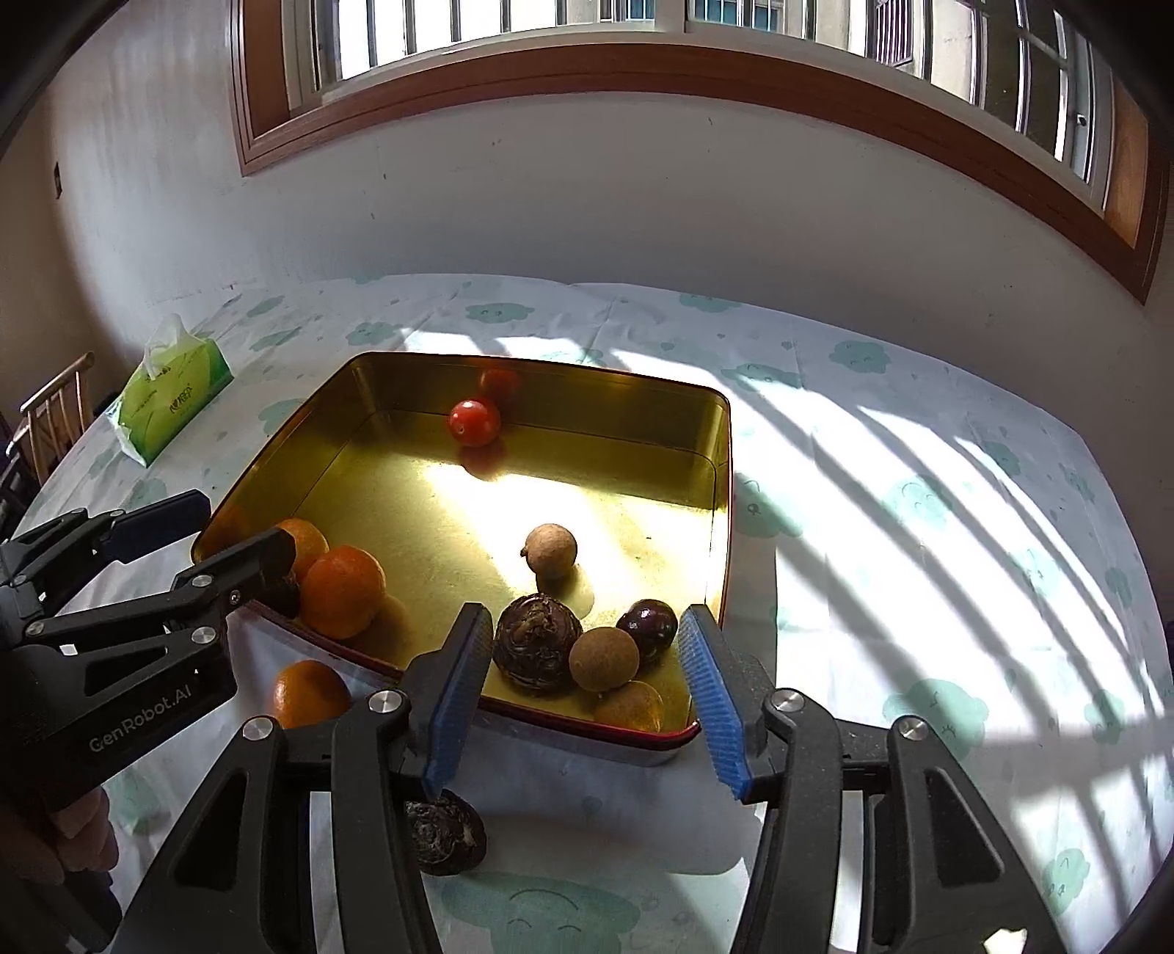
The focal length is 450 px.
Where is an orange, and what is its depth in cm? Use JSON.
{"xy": [344, 584], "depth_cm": 16.4}
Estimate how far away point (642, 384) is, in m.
0.234
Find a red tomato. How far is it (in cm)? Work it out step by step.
Location: (475, 422)
Edges: (447, 423), (500, 423)
Size in the image = 500 − 447 = 53 px
Physical size ≈ 3.1 cm
Distance = focal length × physical size / size in the image = 450 × 3.1 / 53 = 26.3 cm
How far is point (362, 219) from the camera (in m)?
0.563
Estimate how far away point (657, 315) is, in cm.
38.4
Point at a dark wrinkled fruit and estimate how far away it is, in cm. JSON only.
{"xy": [536, 637], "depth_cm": 16.1}
